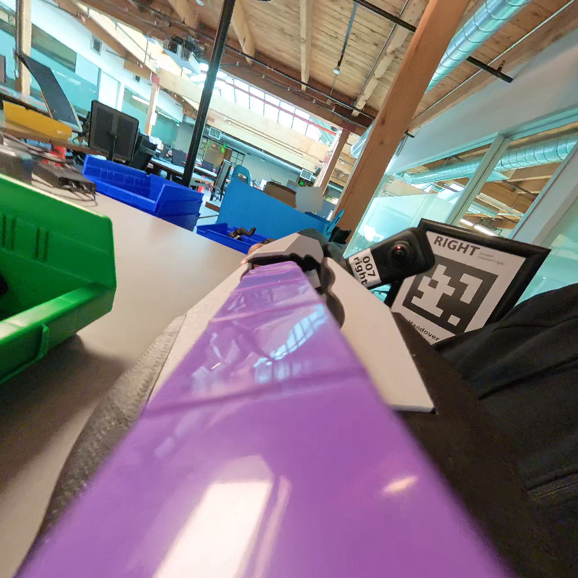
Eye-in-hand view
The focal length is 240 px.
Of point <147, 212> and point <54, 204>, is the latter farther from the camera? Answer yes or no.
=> no
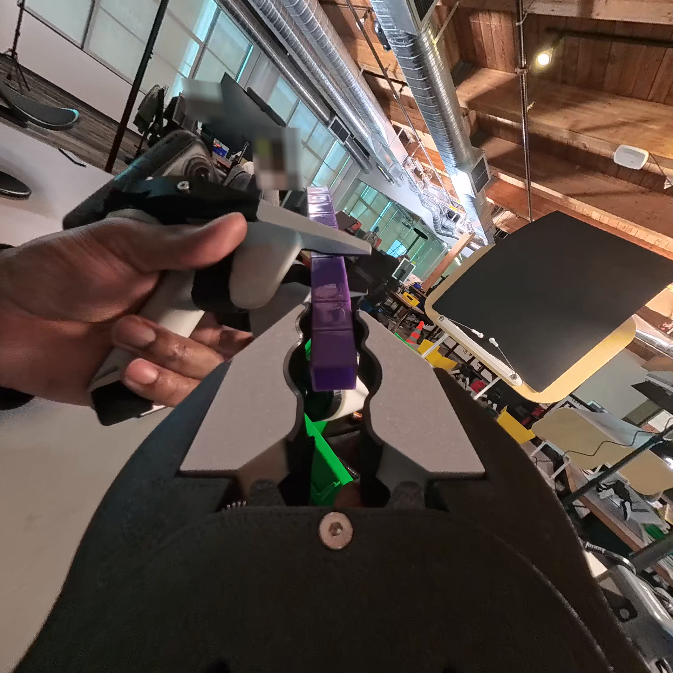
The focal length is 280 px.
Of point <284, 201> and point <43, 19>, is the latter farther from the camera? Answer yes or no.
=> yes
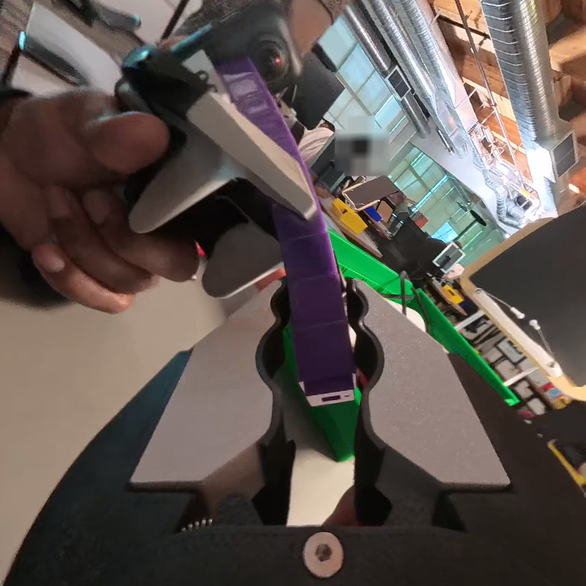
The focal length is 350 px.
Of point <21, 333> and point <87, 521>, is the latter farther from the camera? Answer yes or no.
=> no
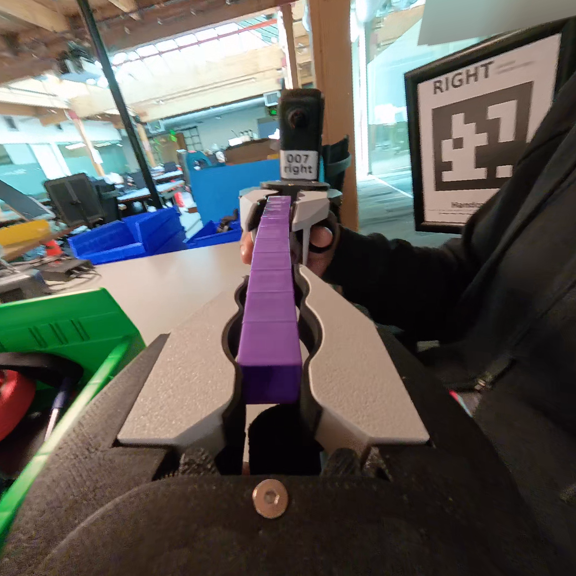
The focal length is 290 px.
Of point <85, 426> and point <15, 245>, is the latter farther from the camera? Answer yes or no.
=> yes
